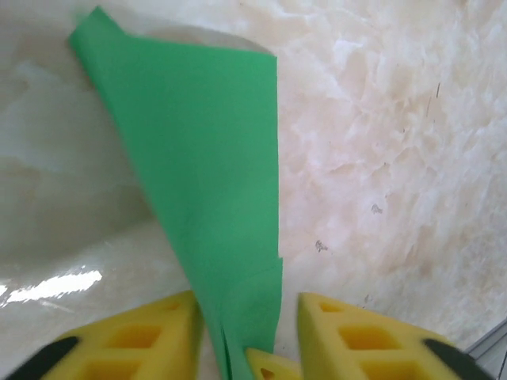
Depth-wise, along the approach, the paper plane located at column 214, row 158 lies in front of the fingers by fifty millimetres.
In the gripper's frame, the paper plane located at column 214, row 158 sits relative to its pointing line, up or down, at twenty-nine millimetres up.
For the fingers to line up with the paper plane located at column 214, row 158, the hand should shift fifteen millimetres left.
